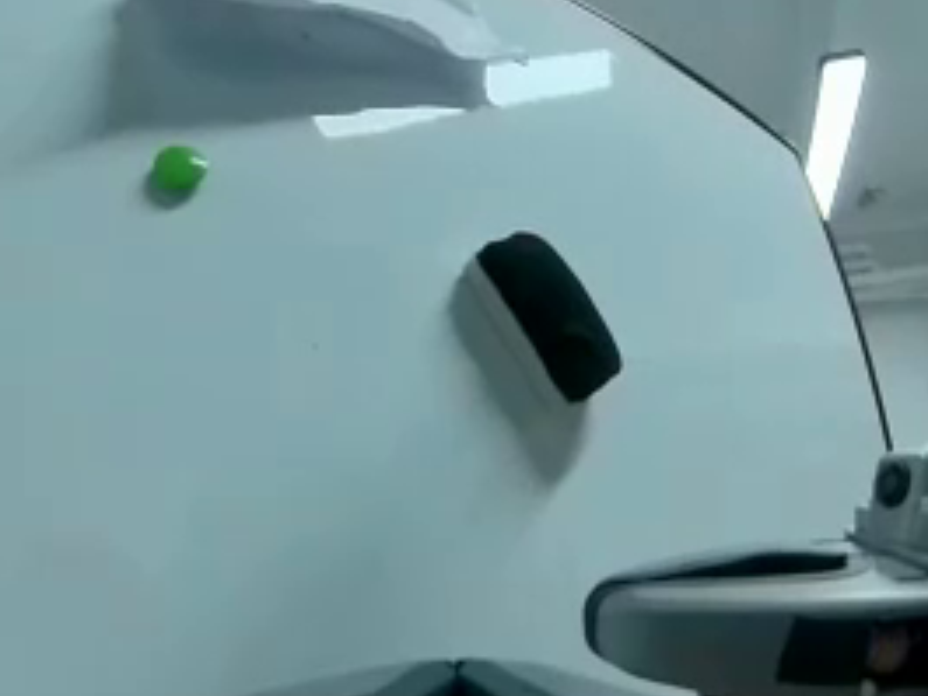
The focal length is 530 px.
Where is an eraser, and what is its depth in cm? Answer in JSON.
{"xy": [551, 309], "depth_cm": 30.6}
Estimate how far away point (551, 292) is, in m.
0.310
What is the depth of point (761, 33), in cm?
226.0
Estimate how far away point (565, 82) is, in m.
0.465
